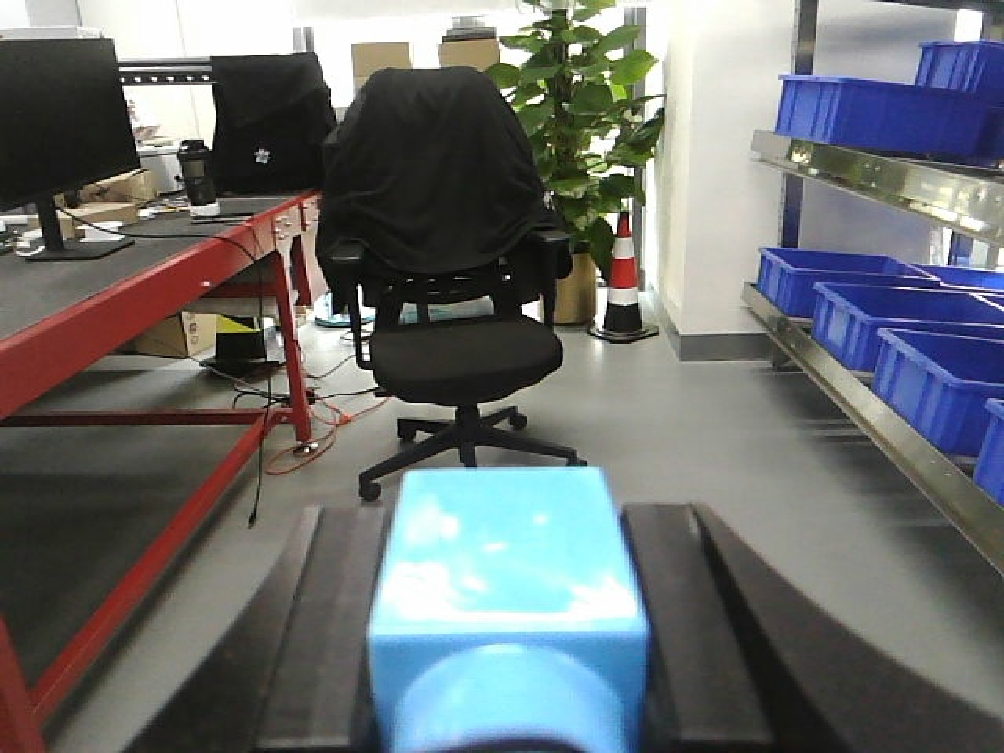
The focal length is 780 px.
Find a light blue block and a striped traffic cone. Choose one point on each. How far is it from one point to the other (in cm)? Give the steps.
Light blue block: at (510, 626), depth: about 7.7 cm
Striped traffic cone: at (622, 320), depth: about 317.6 cm
Difference in the image plane: about 52.3 cm
Depth difference = 317.6 - 7.7 = 309.9 cm
Straight-line distance = sqrt(difference in the image plane^2 + depth difference^2) = sqrt(52.3^2 + 309.9^2) = 314.3 cm
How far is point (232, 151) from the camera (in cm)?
246.6
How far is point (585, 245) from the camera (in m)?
3.199
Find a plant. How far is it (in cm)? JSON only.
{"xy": [576, 105], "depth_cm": 297.5}
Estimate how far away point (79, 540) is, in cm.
202.9
